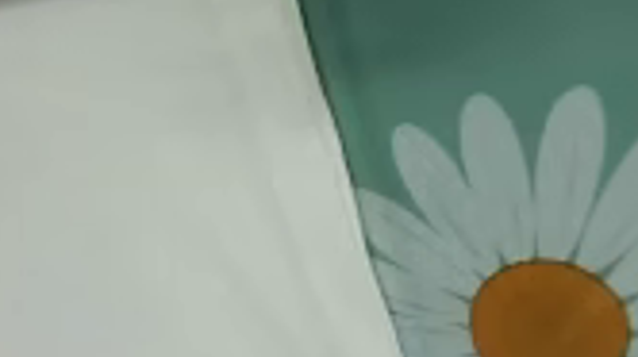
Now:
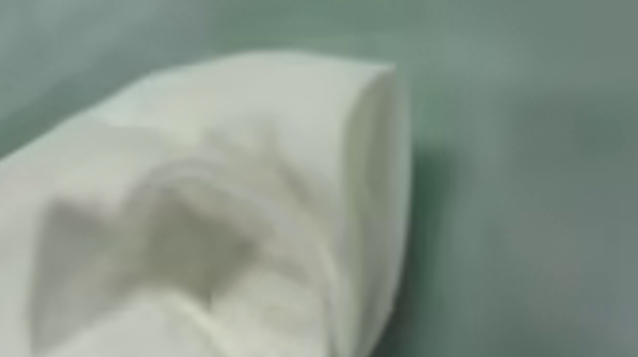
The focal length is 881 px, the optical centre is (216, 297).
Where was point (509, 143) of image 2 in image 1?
out of view
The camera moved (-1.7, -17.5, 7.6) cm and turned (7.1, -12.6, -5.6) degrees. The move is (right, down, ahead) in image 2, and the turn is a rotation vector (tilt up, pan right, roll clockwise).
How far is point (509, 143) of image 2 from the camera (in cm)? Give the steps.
Match in image 1: out of view, so can't triangulate
Depth ≈ 11.4 cm
